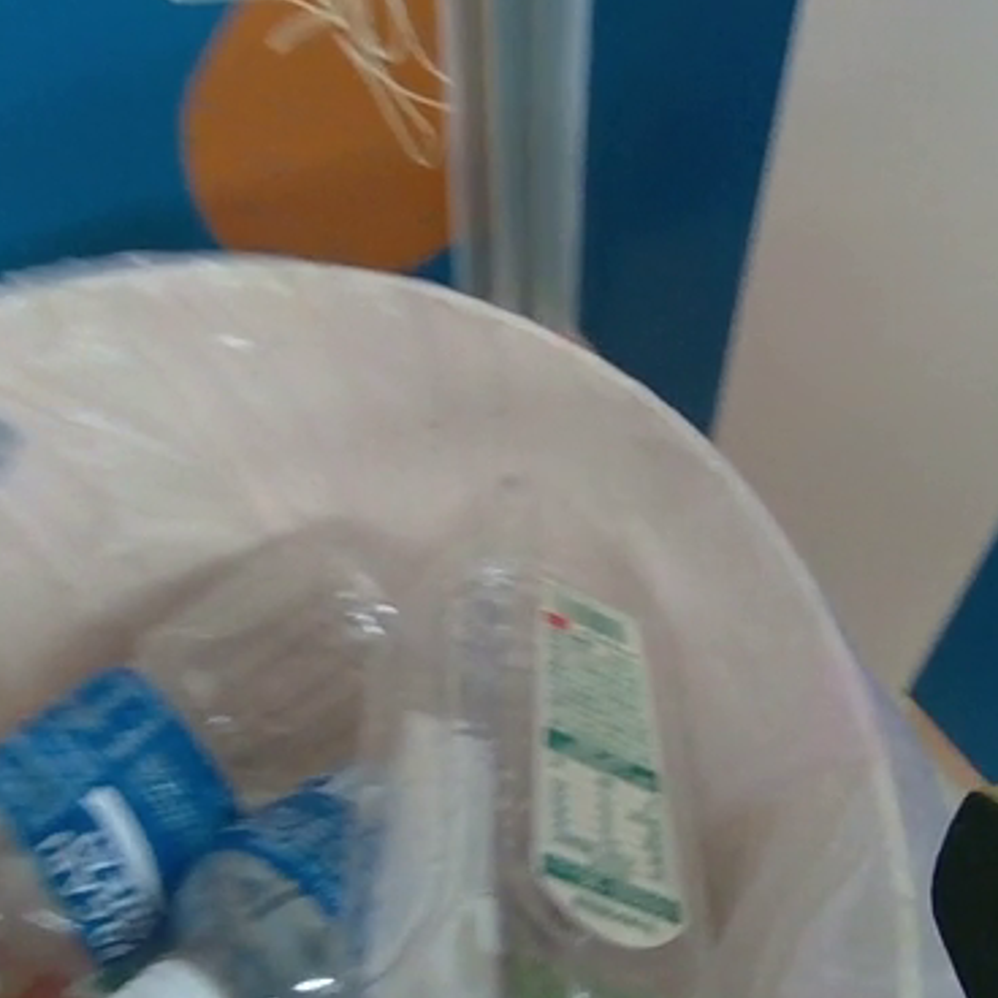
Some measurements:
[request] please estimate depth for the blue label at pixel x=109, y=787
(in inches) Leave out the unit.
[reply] 9.6
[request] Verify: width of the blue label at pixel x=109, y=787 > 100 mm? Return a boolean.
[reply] False
